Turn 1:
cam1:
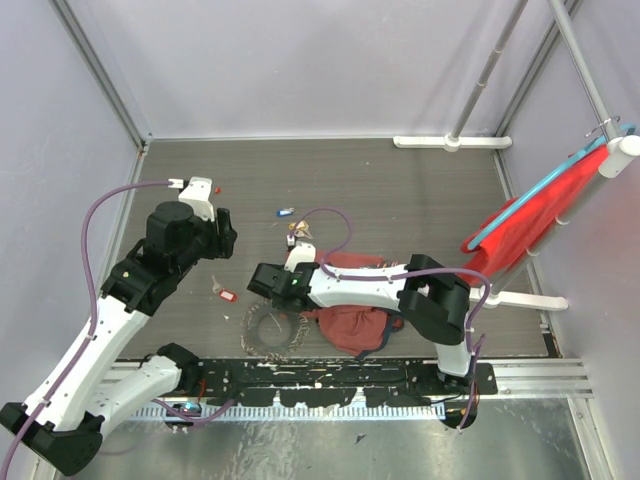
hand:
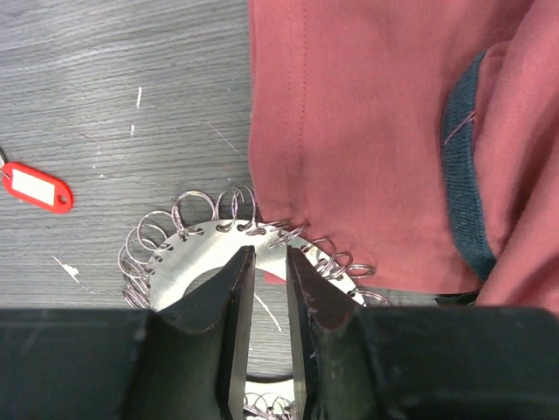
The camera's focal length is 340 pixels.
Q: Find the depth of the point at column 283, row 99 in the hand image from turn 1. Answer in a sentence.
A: From the lens, the point at column 283, row 99 in the hand image from turn 1 is about 140 mm away.
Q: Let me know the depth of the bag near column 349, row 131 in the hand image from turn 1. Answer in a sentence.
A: Along the camera's viewing axis, the bag near column 349, row 131 in the hand image from turn 1 is 135 mm out.
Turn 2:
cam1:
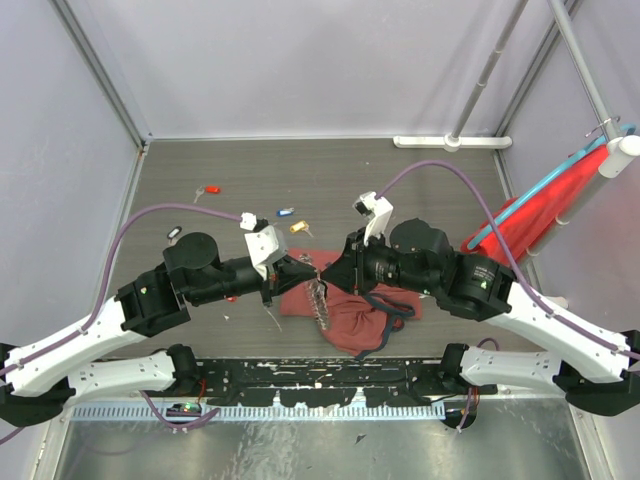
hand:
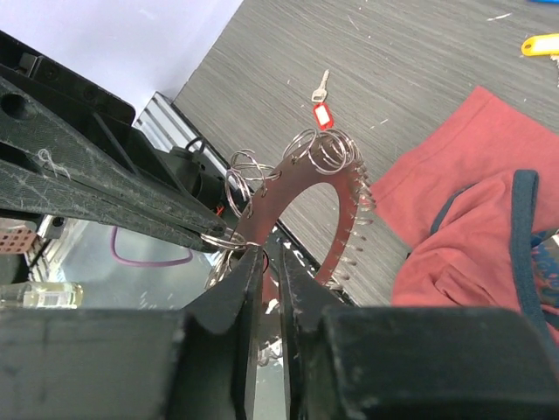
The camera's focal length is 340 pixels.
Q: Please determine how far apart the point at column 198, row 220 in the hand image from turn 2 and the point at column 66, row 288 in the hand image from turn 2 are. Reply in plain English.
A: Straight-line distance, the point at column 198, row 220 in the hand image from turn 2 to the point at column 66, row 288 in the hand image from turn 2: 728 mm.
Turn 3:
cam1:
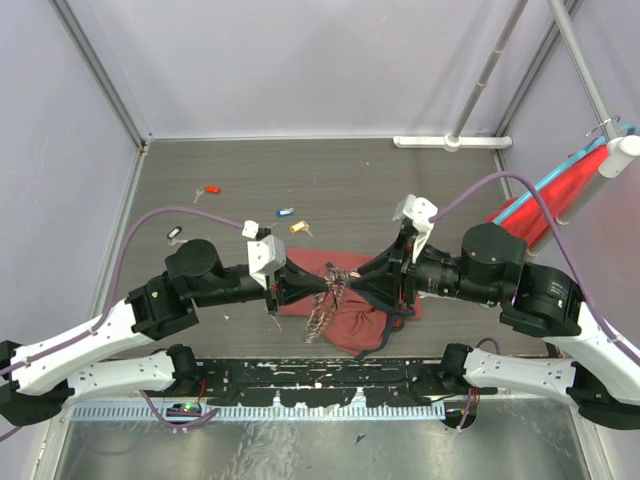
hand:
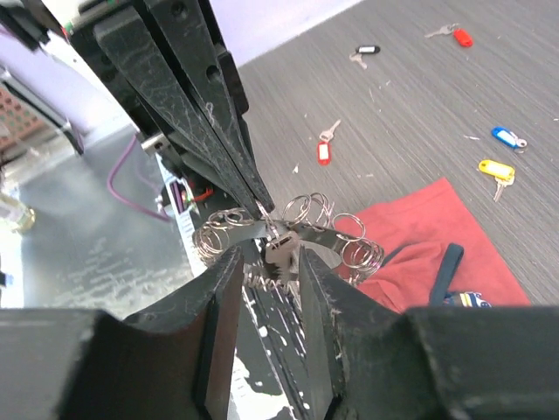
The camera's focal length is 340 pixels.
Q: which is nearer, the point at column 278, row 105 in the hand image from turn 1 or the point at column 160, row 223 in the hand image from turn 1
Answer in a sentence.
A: Between the point at column 278, row 105 in the hand image from turn 1 and the point at column 160, row 223 in the hand image from turn 1, the one more in the foreground is the point at column 278, row 105 in the hand image from turn 1.
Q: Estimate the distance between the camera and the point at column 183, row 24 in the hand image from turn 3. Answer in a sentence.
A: The point at column 183, row 24 in the hand image from turn 3 has a depth from the camera of 160 mm.
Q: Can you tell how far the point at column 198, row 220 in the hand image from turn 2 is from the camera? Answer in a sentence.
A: Seen from the camera, the point at column 198, row 220 in the hand image from turn 2 lies at a depth of 133 mm.
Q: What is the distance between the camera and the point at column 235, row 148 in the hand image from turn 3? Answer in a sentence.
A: The camera sees the point at column 235, row 148 in the hand image from turn 3 at a depth of 188 mm.
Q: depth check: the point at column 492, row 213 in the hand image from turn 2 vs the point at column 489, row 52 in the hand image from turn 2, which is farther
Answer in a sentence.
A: Comparing how far the point at column 492, row 213 in the hand image from turn 2 and the point at column 489, row 52 in the hand image from turn 2 are from the camera, the farther is the point at column 489, row 52 in the hand image from turn 2.
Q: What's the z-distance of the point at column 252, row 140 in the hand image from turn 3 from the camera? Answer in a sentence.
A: The distance from the camera to the point at column 252, row 140 in the hand image from turn 3 is 668 mm.
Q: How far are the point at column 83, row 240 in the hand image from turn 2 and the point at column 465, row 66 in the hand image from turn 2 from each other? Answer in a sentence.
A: The estimated distance from the point at column 465, row 66 in the hand image from turn 2 to the point at column 83, row 240 in the hand image from turn 2 is 804 mm.
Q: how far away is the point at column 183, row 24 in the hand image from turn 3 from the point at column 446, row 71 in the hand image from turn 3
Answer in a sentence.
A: In the real scene, the point at column 446, row 71 in the hand image from turn 3 and the point at column 183, row 24 in the hand image from turn 3 are separated by 607 mm, point to point.
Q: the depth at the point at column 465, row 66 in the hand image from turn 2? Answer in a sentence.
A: The camera sees the point at column 465, row 66 in the hand image from turn 2 at a depth of 418 mm.
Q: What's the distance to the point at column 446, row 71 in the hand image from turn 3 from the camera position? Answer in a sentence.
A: From the lens, the point at column 446, row 71 in the hand image from turn 3 is about 620 mm away.
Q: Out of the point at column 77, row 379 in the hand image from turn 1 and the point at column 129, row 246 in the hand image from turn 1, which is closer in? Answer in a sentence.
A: Between the point at column 129, row 246 in the hand image from turn 1 and the point at column 77, row 379 in the hand image from turn 1, the nearer to the camera turns out to be the point at column 77, row 379 in the hand image from turn 1.
